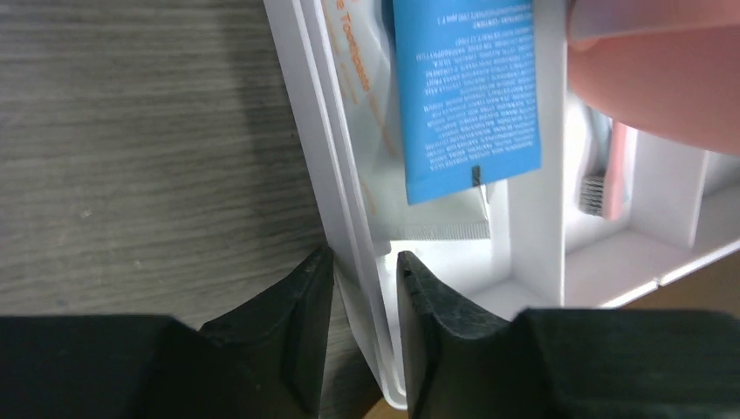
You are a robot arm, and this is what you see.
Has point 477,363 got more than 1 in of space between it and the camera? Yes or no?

yes

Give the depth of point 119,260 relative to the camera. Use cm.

12.5 cm

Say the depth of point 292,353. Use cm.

6.7 cm

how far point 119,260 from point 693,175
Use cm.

23.5 cm

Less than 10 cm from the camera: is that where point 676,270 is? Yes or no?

no

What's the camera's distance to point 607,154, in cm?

17.2 cm

